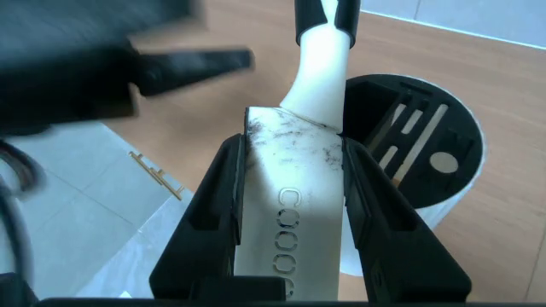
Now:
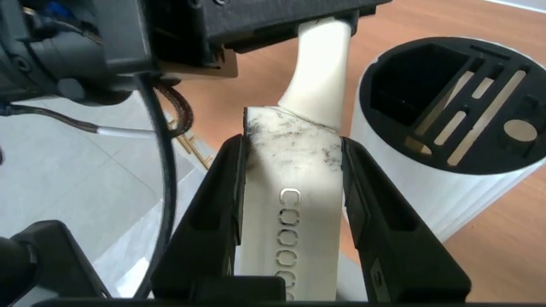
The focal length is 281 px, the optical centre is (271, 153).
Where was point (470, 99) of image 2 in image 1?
[400, 134]
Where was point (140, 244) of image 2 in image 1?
[118, 279]
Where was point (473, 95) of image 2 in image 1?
[403, 131]
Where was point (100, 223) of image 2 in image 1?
[73, 262]
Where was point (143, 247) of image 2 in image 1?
[121, 282]
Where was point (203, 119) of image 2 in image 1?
[169, 154]
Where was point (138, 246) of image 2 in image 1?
[116, 281]
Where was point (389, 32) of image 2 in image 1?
hidden
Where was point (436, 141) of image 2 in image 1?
hidden
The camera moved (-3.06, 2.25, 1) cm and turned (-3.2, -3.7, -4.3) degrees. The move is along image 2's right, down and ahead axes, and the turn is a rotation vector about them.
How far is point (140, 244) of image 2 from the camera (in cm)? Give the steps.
Same point in image 1: (118, 279)
Lens distortion: small
Corrected for the turn = (118, 279) rotated by (3.2, 3.7, 4.3) degrees = (136, 246)
Parallax in x = 136 - 140 = -4 px, too small to triangulate
Depth by eye: about 158.4 cm
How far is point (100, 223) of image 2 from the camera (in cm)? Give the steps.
Same point in image 1: (73, 262)
Lens distortion: small
Corrected for the turn = (73, 262) rotated by (3.2, 3.7, 4.3) degrees = (96, 227)
Parallax in x = 96 - 100 = -4 px, too small to triangulate
Depth by eye: about 149.0 cm
